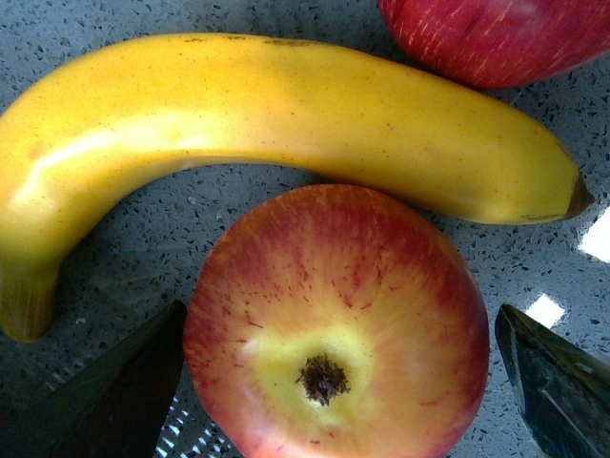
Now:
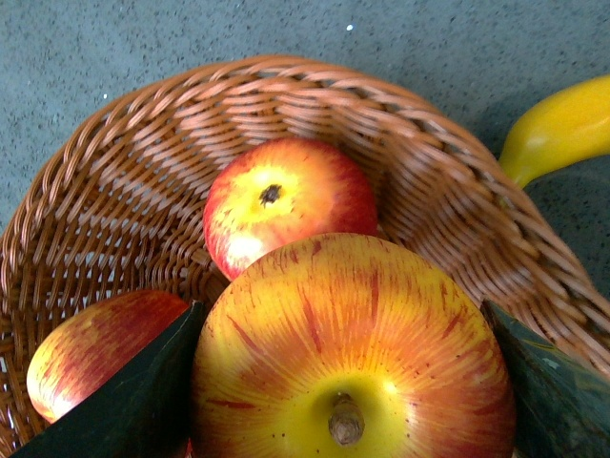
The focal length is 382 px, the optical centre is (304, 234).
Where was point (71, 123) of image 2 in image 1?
out of view
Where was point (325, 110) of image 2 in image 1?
out of view
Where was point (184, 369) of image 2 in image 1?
on the gripper
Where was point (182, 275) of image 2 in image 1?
out of view
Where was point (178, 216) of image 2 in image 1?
out of view
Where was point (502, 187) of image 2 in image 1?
out of view
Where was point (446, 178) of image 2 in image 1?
out of view
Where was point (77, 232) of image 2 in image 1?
out of view
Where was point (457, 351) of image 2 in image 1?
moved
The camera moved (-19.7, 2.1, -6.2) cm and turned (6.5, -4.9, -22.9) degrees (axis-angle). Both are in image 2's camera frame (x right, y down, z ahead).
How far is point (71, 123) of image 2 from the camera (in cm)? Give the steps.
In image 1: out of view, so can't triangulate
Depth by eye ≈ 26.0 cm
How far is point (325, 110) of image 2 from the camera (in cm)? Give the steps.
In image 1: out of view, so can't triangulate
Depth by eye ≈ 16.7 cm
